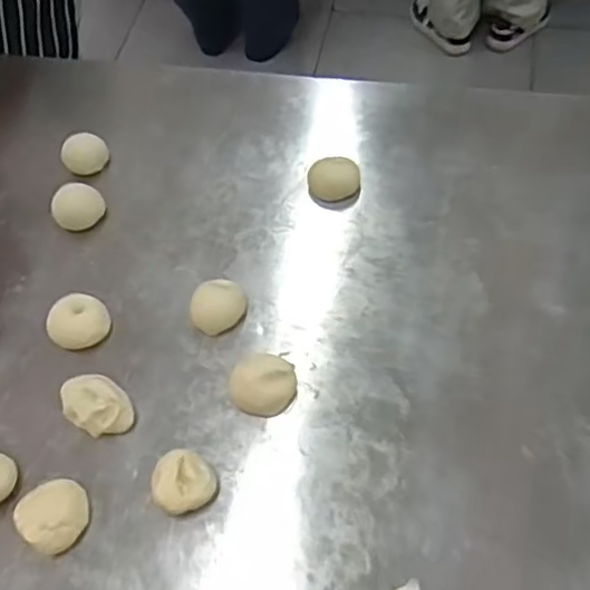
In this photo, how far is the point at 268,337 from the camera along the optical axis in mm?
581

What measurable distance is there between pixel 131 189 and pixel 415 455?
381 mm

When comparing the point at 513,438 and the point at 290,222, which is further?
the point at 290,222

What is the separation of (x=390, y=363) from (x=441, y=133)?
0.26 metres

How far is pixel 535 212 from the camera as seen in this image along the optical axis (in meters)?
0.61

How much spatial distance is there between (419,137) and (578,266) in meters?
0.20

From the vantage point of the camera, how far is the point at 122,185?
672 mm

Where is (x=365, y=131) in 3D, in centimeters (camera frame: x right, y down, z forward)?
(7.3, -17.0, 68.3)

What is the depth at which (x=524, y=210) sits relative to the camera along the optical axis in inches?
23.97

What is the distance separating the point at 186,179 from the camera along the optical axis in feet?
2.21

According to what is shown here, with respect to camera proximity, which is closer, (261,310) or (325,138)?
(261,310)

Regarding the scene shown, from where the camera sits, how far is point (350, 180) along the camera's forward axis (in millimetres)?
647

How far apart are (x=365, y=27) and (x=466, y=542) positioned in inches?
65.28

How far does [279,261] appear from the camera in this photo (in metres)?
0.62

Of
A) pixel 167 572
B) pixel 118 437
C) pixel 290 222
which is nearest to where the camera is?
pixel 167 572

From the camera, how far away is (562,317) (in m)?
0.56

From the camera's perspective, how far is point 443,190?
632 millimetres

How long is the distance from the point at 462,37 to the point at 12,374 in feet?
4.98

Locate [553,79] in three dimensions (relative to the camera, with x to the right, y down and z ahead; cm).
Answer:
(64.0, -53.3, 162.6)

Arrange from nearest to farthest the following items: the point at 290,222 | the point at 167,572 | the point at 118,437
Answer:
the point at 167,572 < the point at 118,437 < the point at 290,222

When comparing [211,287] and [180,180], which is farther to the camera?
[180,180]

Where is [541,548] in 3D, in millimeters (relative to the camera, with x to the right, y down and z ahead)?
(177, 182, 471)

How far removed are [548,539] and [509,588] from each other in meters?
0.05
